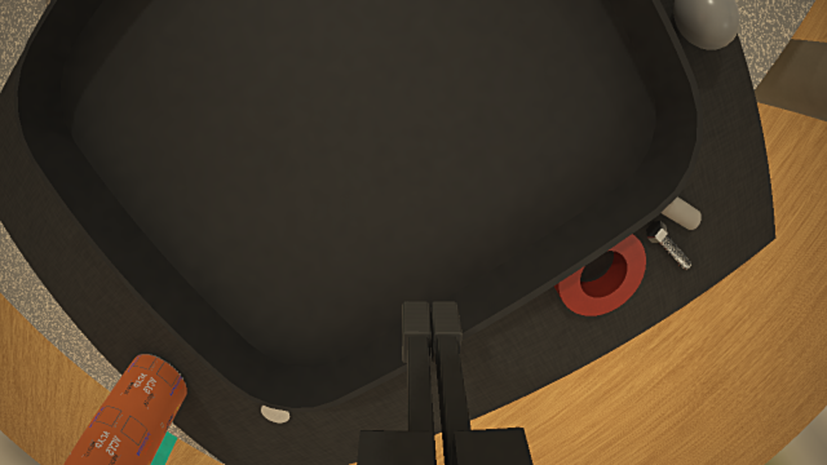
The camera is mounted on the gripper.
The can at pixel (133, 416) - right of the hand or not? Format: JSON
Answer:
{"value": false}
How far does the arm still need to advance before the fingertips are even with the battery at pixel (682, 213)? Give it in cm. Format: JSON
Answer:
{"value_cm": 7.9}
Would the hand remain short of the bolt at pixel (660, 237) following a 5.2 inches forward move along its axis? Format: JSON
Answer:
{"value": false}
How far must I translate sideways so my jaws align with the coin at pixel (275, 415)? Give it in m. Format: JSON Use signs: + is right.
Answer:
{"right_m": -0.114}
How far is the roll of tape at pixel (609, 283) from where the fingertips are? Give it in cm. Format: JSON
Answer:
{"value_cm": 15.1}
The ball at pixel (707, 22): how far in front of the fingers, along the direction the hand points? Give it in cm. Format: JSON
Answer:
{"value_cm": 6.3}
